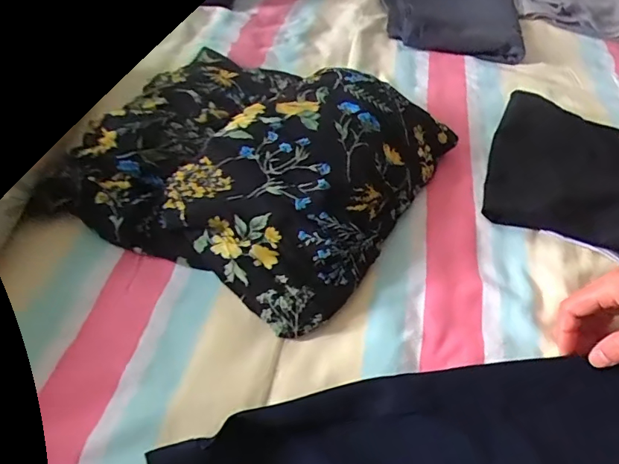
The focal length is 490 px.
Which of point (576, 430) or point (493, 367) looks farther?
point (493, 367)

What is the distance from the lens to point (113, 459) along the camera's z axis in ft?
1.118

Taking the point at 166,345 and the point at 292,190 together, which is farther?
the point at 292,190

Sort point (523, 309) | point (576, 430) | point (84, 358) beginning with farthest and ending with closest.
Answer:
1. point (523, 309)
2. point (84, 358)
3. point (576, 430)

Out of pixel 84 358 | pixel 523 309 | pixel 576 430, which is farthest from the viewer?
pixel 523 309

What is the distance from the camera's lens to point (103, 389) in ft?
1.271

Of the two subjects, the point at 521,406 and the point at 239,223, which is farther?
the point at 239,223

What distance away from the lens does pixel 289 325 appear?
415 millimetres

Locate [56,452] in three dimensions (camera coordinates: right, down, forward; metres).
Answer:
(-0.184, 0.161, 0.355)

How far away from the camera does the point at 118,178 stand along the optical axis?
497 millimetres

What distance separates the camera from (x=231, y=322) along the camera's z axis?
422 millimetres

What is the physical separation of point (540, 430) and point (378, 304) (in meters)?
0.156

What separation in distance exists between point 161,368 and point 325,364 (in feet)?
0.435

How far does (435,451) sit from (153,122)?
421 mm

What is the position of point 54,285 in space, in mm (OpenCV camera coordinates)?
(-249, 52, 478)

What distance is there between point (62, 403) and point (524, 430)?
0.349m

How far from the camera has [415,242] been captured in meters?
0.485

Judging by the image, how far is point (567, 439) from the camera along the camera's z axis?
0.353m

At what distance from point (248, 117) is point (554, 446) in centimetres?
38.9

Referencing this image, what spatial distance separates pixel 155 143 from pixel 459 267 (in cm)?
33.5

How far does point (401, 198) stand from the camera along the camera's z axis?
1.623 ft

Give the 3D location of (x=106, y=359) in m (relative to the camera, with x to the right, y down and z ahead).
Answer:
(-0.166, 0.104, 0.398)

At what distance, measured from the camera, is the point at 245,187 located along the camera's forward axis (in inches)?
17.87
